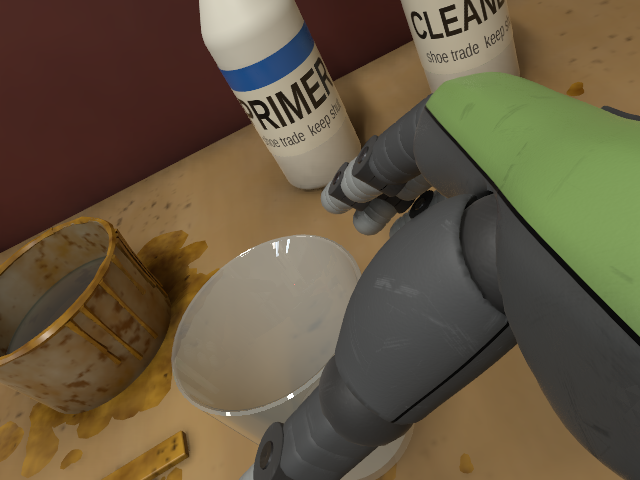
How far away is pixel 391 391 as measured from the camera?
0.330ft

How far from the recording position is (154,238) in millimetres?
423

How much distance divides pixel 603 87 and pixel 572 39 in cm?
6.6

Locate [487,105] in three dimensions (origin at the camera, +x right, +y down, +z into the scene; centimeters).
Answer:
(3.3, -2.7, 10.5)

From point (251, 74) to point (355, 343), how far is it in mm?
244

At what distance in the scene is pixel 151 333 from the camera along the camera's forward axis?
1.058 ft

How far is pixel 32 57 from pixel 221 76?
0.149 metres

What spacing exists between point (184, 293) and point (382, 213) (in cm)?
19.0

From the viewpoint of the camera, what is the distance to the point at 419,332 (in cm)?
9.2

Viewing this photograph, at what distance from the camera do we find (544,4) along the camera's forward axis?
1.364ft

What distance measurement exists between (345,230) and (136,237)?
0.646 ft

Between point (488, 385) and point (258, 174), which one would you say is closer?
point (488, 385)

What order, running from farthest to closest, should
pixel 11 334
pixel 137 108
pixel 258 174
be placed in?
pixel 137 108 → pixel 258 174 → pixel 11 334

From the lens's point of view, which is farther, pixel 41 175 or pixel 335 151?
pixel 41 175

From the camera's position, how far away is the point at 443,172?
11.3cm

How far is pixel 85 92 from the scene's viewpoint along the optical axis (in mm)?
448

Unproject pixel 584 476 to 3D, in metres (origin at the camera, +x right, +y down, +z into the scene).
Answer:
(0.094, 0.084, 0.188)

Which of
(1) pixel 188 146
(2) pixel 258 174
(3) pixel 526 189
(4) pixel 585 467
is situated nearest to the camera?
(3) pixel 526 189

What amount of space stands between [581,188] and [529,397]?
0.557ft

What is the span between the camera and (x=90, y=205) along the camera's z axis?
51.6 cm

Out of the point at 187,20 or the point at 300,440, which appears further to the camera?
the point at 187,20

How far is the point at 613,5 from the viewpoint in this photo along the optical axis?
376 millimetres

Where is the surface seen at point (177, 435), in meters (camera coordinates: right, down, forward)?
(-0.073, 0.101, 0.272)
